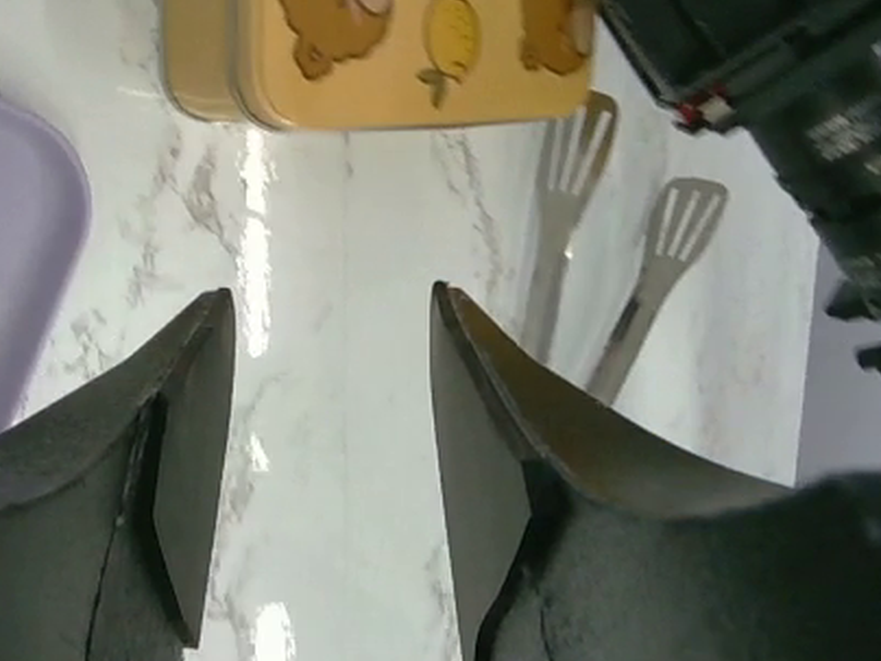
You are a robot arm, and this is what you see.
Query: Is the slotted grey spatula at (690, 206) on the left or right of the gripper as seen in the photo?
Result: Right
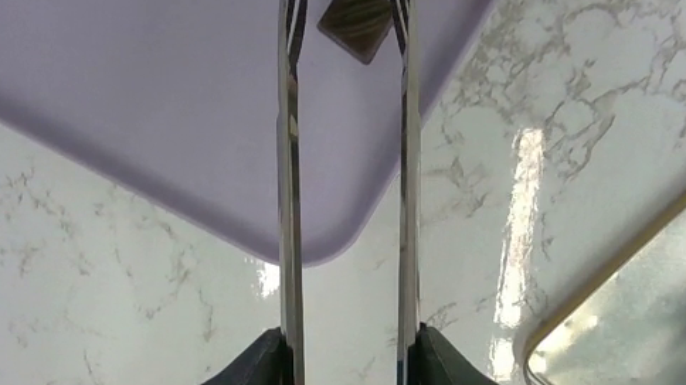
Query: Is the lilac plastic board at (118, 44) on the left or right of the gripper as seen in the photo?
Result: Left
